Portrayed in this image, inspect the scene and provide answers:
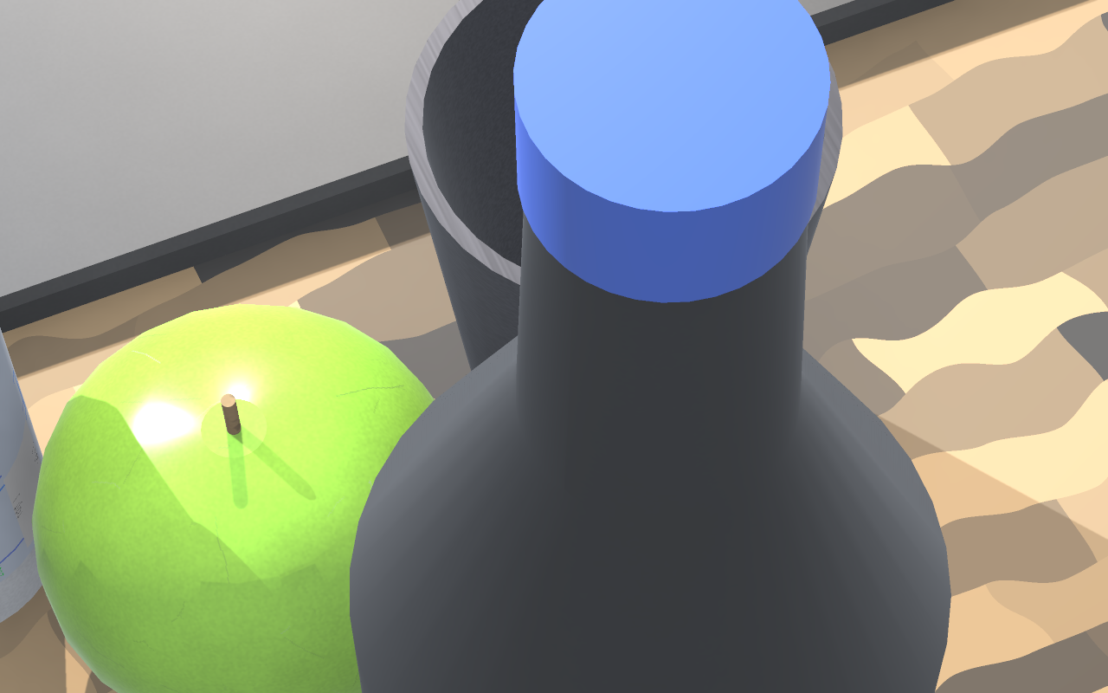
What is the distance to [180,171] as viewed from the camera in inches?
25.08

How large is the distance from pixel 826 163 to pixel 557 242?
22.5 cm

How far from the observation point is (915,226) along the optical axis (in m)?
0.643

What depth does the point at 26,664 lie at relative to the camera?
1.965 feet

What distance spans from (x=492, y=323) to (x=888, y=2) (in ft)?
0.510

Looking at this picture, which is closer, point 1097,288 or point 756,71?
point 756,71

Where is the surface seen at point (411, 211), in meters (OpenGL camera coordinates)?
(-0.029, 0.027, -0.646)

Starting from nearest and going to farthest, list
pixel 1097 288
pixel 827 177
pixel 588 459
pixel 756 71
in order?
1. pixel 756 71
2. pixel 588 459
3. pixel 827 177
4. pixel 1097 288

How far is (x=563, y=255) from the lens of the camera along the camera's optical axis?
30.9cm

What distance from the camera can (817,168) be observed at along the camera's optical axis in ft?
1.007

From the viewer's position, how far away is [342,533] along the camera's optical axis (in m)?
0.539

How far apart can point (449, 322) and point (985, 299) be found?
107 mm

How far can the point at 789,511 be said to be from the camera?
1.173ft

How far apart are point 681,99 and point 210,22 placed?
0.366 m

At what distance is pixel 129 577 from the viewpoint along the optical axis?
54.0 cm

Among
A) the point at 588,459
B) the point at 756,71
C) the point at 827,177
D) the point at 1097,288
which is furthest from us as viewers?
the point at 1097,288

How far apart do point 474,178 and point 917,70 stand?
128mm

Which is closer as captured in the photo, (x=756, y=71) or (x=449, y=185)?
(x=756, y=71)

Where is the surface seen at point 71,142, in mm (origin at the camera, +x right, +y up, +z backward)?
(-97, 41, -640)

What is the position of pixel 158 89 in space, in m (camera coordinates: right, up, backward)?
(-0.080, 0.052, -0.646)

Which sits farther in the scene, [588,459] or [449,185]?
[449,185]

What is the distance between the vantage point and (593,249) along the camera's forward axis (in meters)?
0.304

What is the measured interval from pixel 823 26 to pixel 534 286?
0.341m
